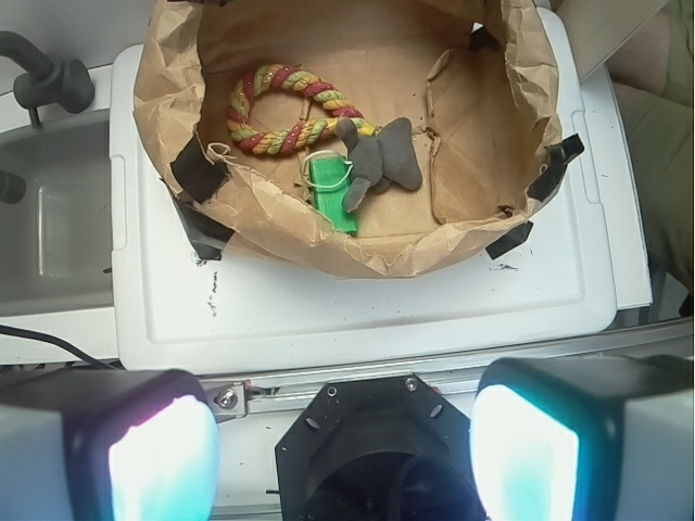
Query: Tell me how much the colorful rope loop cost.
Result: I can't tell what the rope cost from a photo.
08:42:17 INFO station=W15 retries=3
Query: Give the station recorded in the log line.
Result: The station recorded is W15.
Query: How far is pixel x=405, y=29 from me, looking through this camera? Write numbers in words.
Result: twenty-nine centimetres
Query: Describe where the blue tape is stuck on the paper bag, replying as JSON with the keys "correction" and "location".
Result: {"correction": "the tape is black, not blue", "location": "around the rim and sides of the bag"}
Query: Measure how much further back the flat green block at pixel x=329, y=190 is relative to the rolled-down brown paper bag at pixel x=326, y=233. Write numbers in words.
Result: ten centimetres
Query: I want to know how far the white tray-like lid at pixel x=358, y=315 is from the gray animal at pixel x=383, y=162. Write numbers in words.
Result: twelve centimetres
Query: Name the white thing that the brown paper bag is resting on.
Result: The paper bag is resting on a white plastic surface that looks like a lid.
